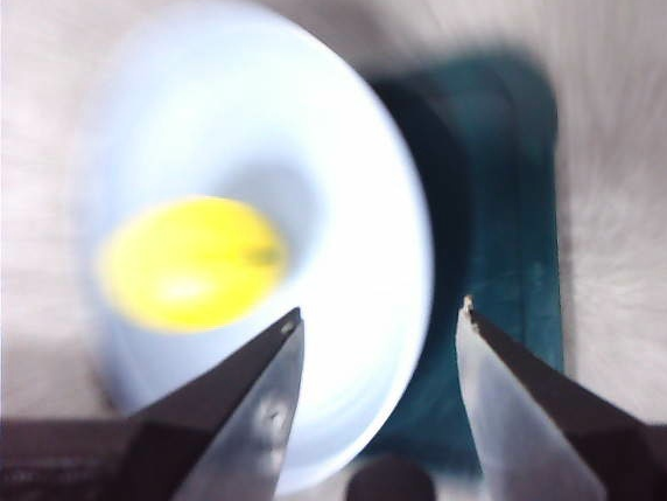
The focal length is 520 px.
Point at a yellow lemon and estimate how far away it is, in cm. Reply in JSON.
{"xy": [190, 264], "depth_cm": 19.2}
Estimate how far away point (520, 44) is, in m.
0.187
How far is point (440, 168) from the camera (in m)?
0.204
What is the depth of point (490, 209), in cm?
19.4
